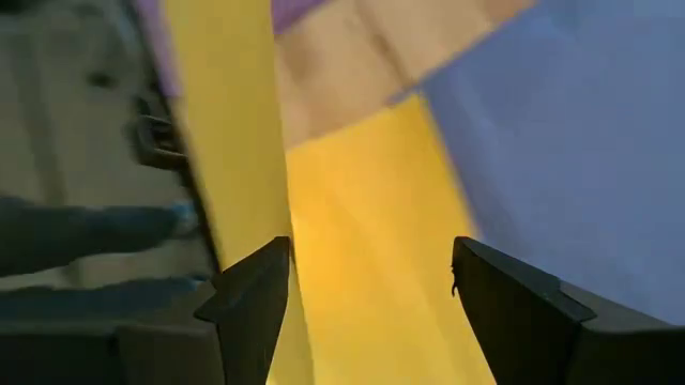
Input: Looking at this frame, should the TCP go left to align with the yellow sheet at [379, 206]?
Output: no
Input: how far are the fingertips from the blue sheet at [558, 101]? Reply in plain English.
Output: The separation between the fingertips and the blue sheet at [558, 101] measures 23.0cm.
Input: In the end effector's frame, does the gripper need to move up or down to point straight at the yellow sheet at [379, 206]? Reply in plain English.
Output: In the end effector's frame, the vertical direction toward the yellow sheet at [379, 206] is down.
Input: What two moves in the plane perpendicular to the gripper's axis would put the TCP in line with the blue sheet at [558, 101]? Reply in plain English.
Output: The sideways and vertical offset from the gripper's axis to the blue sheet at [558, 101] is 15.1cm to the right and 3.0cm up.
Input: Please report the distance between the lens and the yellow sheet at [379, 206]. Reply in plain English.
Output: The camera's distance to the yellow sheet at [379, 206] comes out to 29.5cm.
